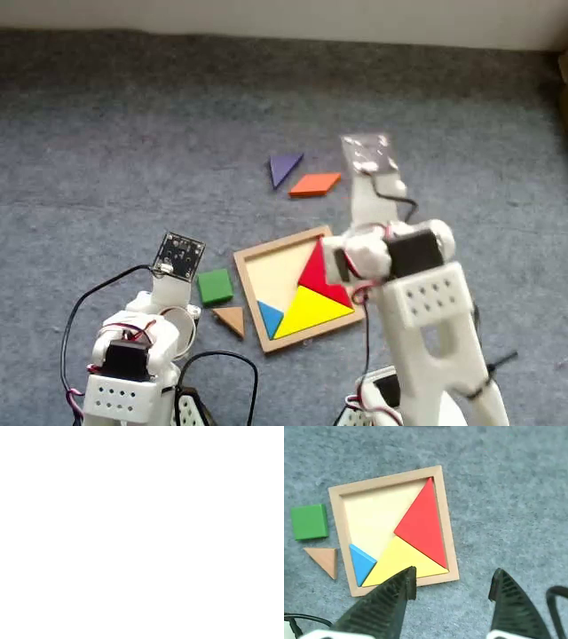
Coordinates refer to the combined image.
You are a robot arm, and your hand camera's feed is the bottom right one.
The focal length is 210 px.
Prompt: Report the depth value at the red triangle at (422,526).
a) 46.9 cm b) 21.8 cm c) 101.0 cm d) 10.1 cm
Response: b) 21.8 cm

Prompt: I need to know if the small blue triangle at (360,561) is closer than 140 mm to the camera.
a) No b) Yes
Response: a) No

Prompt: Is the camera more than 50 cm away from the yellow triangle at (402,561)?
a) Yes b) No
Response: b) No

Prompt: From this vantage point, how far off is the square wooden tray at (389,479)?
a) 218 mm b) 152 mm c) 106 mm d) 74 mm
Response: a) 218 mm

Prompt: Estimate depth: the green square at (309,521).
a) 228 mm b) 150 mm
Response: a) 228 mm

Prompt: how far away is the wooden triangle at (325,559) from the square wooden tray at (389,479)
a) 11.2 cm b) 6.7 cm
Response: a) 11.2 cm

